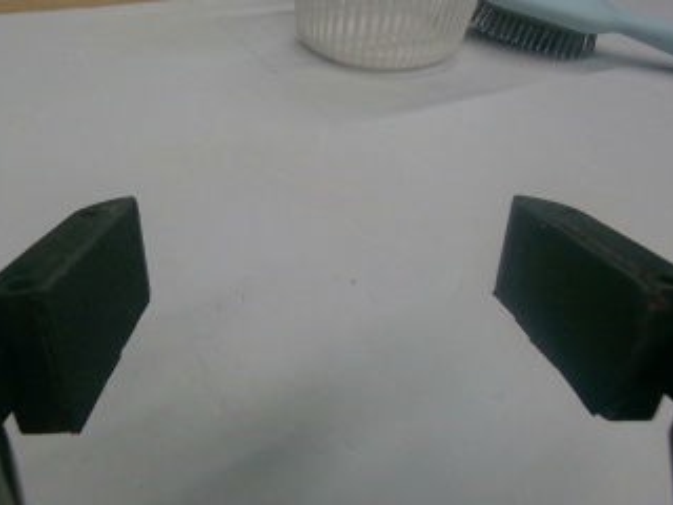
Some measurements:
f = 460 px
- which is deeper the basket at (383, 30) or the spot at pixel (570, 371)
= basket at (383, 30)
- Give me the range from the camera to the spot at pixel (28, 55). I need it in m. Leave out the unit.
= 0.269
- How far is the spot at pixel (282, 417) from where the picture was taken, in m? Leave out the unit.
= 0.133
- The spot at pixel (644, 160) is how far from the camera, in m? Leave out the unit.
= 0.279
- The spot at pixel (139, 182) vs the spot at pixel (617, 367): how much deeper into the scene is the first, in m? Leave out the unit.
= 0.122
